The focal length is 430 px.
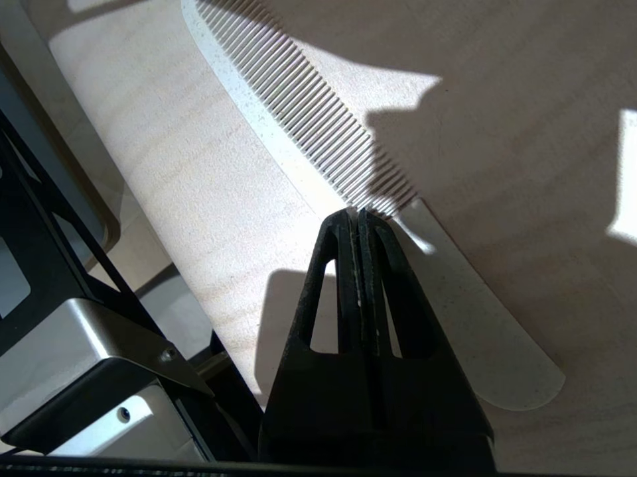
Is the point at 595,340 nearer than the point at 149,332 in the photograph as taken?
Yes

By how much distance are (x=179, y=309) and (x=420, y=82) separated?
682 millimetres

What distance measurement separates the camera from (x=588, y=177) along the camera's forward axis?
0.103 metres

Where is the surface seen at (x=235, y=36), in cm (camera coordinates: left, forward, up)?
(2.6, 13.4, 6.4)

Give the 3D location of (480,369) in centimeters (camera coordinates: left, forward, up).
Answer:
(-4.5, 11.8, -3.6)

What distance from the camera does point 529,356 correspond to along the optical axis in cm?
11.3

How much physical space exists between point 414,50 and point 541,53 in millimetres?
31

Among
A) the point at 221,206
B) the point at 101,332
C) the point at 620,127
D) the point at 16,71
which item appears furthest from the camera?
the point at 16,71

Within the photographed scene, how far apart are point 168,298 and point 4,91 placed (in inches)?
31.46

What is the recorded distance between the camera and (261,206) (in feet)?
0.459

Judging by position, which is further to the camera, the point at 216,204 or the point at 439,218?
the point at 216,204

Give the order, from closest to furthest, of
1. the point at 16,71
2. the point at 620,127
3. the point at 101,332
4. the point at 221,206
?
the point at 620,127
the point at 221,206
the point at 101,332
the point at 16,71

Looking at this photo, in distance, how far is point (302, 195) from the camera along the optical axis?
13.2 cm

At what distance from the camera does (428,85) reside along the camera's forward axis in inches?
4.46

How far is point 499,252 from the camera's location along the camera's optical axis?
0.370 ft

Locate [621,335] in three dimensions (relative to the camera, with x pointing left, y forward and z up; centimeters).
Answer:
(-7.4, 10.5, -2.4)

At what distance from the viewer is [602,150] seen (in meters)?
0.101

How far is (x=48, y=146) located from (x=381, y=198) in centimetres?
120.3

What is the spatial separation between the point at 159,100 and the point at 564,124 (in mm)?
127

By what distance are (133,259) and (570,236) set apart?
42.42 inches

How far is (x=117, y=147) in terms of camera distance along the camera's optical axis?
0.167m

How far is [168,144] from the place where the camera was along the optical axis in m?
0.153
